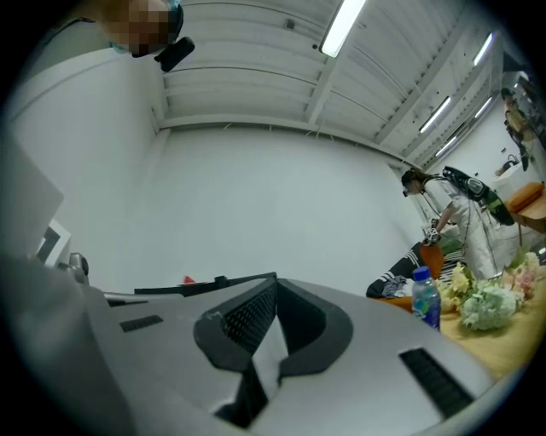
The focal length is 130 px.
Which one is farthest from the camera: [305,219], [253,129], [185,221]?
[253,129]

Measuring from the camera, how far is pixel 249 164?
118.6 cm

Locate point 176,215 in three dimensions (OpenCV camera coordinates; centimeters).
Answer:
(-72.7, 0.0, 79.6)

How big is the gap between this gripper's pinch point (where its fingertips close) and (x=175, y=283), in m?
0.87

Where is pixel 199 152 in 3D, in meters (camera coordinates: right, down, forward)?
(-0.785, -0.649, 1.116)

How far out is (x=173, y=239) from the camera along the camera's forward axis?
723 millimetres

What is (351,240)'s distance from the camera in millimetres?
1080

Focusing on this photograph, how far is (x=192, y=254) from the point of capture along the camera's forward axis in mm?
724

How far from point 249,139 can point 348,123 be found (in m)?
1.80

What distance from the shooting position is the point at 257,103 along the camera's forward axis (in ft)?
4.33

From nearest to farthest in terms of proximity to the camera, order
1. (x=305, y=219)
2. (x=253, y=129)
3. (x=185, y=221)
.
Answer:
(x=185, y=221) < (x=305, y=219) < (x=253, y=129)

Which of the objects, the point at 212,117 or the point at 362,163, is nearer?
the point at 212,117

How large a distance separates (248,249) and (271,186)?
1.944 feet

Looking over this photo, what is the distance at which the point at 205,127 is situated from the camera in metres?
1.32

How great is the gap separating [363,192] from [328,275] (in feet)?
3.92

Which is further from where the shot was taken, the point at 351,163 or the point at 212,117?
the point at 351,163

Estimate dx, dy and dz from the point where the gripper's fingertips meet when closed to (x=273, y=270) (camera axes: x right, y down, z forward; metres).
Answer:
(-0.015, 0.307, 0.705)

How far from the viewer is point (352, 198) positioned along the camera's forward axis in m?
1.35

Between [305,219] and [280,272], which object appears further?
[305,219]

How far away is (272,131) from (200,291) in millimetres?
1874

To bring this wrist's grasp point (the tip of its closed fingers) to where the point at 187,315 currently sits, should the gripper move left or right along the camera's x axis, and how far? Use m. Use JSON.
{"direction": "left", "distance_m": 0.038}

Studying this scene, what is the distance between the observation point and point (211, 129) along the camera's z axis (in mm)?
1331

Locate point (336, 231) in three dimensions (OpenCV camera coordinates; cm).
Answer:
(53.2, 13.7, 108.5)

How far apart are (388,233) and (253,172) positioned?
169.4 centimetres

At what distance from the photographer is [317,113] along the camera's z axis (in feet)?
4.72

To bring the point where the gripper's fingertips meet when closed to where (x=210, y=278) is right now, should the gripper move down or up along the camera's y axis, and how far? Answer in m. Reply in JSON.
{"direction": "down", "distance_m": 0.333}

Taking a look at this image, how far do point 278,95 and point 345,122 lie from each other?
4.248 ft
